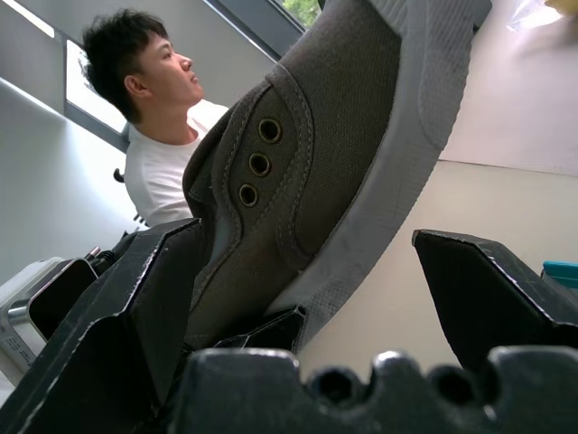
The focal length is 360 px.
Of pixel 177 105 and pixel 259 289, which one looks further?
pixel 177 105

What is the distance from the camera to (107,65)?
2.705 feet

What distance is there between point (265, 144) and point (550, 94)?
1.102 feet

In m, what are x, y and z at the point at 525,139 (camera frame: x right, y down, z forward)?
(0.216, -0.069, 0.317)

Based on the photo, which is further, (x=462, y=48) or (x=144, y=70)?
(x=144, y=70)

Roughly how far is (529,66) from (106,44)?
83.7cm

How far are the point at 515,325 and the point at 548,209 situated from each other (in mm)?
255

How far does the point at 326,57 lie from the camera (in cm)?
10.7

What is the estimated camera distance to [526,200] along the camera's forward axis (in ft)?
0.929

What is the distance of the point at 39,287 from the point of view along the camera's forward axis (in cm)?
14.5

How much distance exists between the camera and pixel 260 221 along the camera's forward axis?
0.122 metres

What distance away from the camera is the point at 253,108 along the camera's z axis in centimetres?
11.4

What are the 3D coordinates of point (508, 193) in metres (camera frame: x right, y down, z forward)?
(0.190, -0.020, 0.301)

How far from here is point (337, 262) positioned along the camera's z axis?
0.121 meters

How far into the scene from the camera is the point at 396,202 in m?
0.111

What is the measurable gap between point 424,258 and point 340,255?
2.8 centimetres

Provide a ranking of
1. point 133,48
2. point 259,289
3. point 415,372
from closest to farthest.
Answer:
point 415,372, point 259,289, point 133,48

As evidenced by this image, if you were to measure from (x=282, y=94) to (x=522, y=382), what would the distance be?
92 mm

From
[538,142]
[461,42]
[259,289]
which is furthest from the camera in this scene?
[538,142]

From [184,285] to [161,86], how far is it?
87.6cm

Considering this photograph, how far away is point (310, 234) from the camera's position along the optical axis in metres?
0.119

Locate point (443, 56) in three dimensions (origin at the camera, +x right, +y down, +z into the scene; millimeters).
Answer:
(43, -44, 97)

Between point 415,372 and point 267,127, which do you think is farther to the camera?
point 267,127
